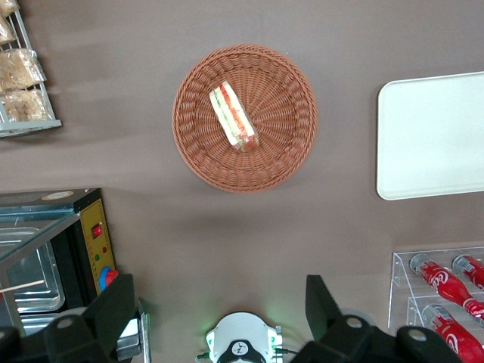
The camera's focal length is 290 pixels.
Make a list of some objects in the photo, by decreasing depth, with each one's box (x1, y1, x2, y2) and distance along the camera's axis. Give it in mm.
- white rectangular tray: [377, 72, 484, 200], 654 mm
- metal baking tray: [0, 227, 65, 313], 646 mm
- red soda bottle: [422, 304, 484, 363], 643 mm
- brown wicker basket: [172, 45, 318, 193], 615 mm
- red soda bottle: [410, 253, 484, 318], 614 mm
- packaged bread: [1, 89, 52, 122], 583 mm
- black toaster oven: [0, 188, 117, 335], 573 mm
- packaged bread: [0, 48, 45, 92], 568 mm
- packaged bread: [209, 81, 259, 153], 528 mm
- gray wire rack: [0, 11, 62, 138], 499 mm

